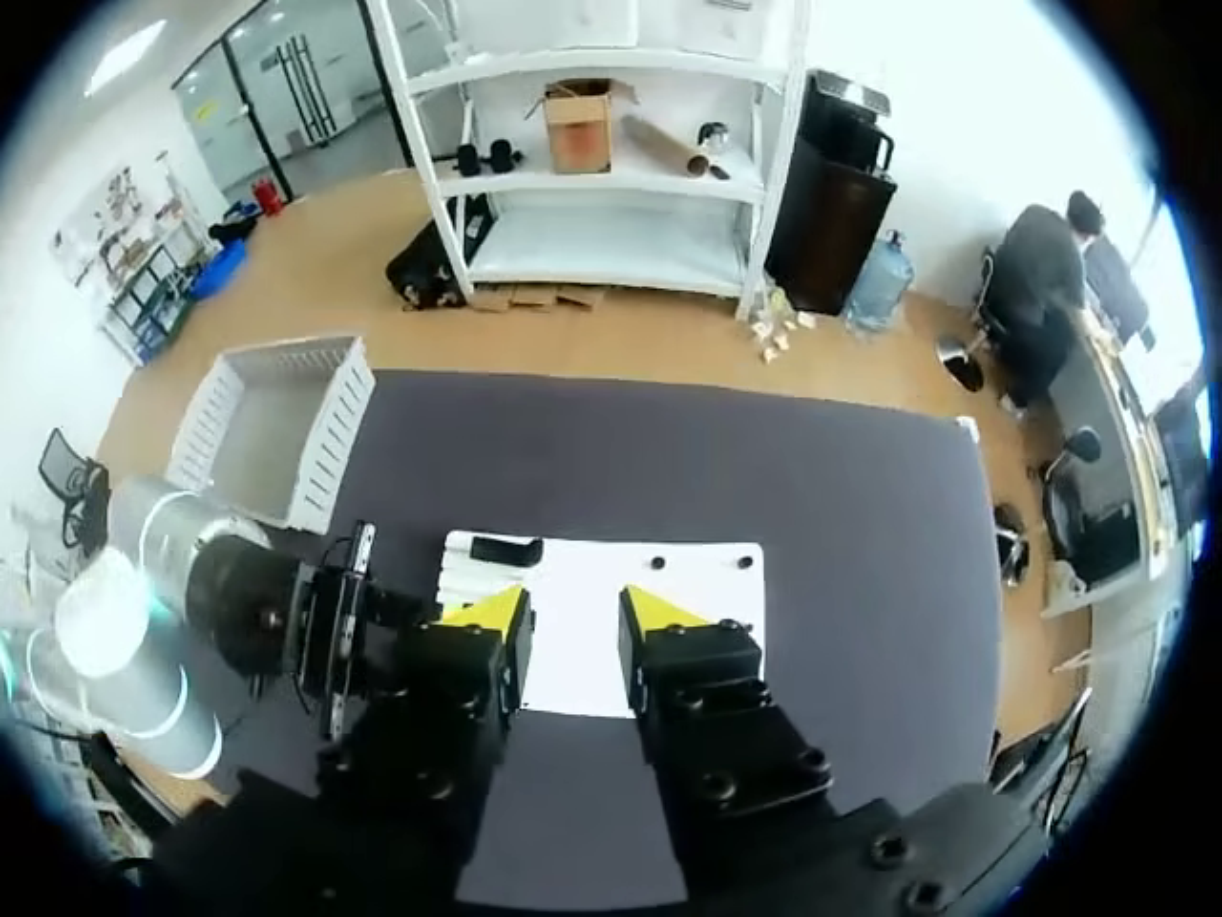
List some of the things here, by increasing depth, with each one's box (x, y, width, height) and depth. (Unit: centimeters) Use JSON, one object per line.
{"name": "white board", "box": [437, 531, 329, 187], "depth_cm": 30.6}
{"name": "white plastic basket", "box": [166, 336, 208, 197], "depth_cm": 45.4}
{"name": "cardboard box", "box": [542, 78, 92, 96], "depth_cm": 82.1}
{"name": "white metal shelf", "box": [439, 122, 325, 82], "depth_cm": 102.7}
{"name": "brown cardboard tube", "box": [622, 115, 88, 63], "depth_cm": 107.4}
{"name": "blue water bottle", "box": [844, 231, 71, 101], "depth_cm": 132.3}
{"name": "white metal shelf", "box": [470, 204, 275, 94], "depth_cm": 150.3}
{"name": "cardboard box", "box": [556, 285, 51, 24], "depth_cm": 152.1}
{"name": "cardboard box", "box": [510, 285, 46, 26], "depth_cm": 154.0}
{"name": "cardboard box", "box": [470, 287, 42, 26], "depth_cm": 156.4}

